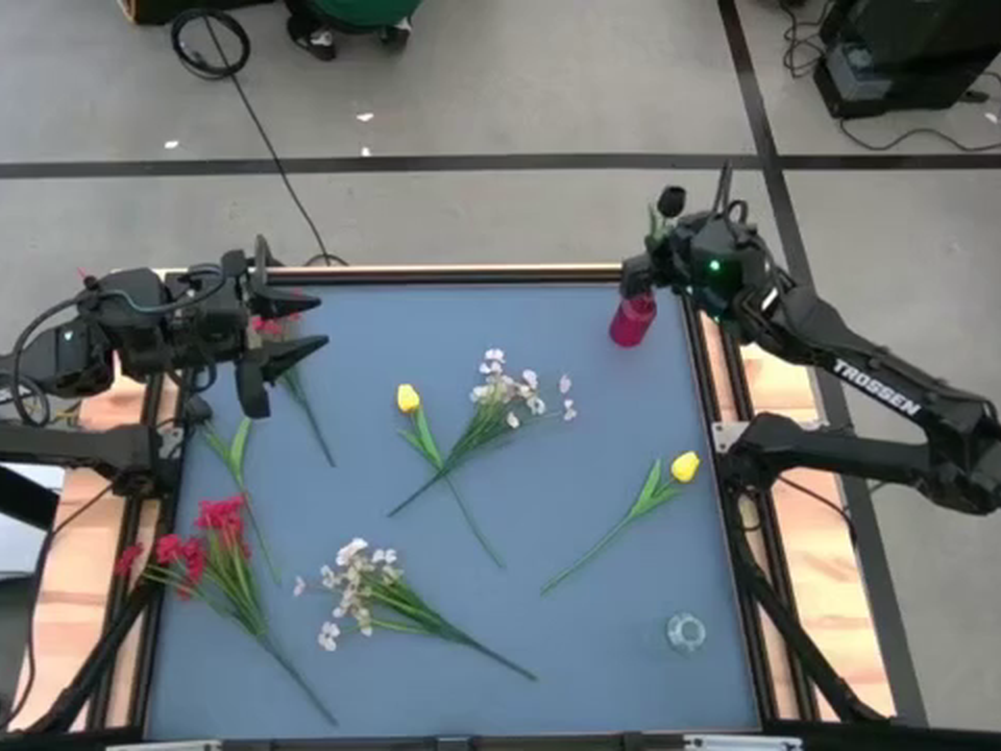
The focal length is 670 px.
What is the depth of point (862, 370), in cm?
69.9
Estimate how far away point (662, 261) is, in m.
0.857
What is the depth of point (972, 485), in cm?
67.8
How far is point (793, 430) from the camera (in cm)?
89.7
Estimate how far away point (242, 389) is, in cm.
65.7
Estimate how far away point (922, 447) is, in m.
0.755
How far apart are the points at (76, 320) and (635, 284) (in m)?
0.647
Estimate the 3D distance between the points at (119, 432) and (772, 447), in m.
0.880
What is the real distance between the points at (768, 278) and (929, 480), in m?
0.276
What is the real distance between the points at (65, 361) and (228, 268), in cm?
18.6
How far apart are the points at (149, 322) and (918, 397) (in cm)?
76.9
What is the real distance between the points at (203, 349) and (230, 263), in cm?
10.3
